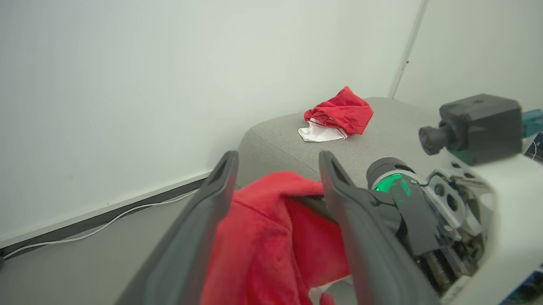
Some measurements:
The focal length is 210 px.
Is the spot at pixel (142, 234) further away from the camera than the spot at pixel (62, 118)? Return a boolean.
true
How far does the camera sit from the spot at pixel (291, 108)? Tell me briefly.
Approximately 0.929 m.
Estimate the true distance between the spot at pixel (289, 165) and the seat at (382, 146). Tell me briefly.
Just about 0.244 m.
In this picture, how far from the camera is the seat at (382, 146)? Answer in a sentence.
I'd say 0.526 m.
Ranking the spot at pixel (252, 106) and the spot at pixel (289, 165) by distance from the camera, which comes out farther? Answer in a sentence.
The spot at pixel (252, 106) lies farther out.
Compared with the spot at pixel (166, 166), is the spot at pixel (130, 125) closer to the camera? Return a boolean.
true
